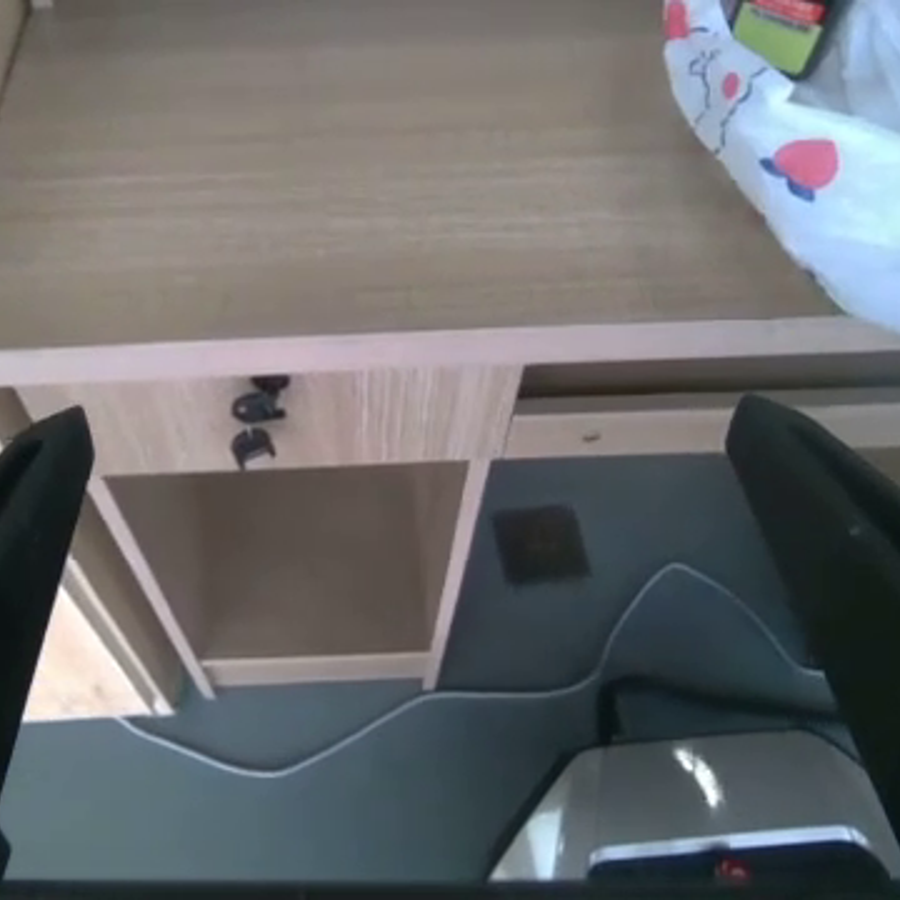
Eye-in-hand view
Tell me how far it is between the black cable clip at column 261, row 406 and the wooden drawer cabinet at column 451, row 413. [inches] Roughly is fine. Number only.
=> 5
